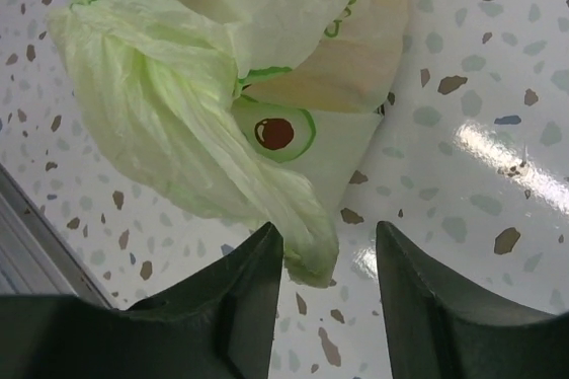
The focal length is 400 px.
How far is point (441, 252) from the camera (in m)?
0.277
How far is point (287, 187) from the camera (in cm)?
14.4
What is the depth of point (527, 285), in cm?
25.7
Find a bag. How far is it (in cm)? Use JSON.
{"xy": [230, 59], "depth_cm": 15.2}
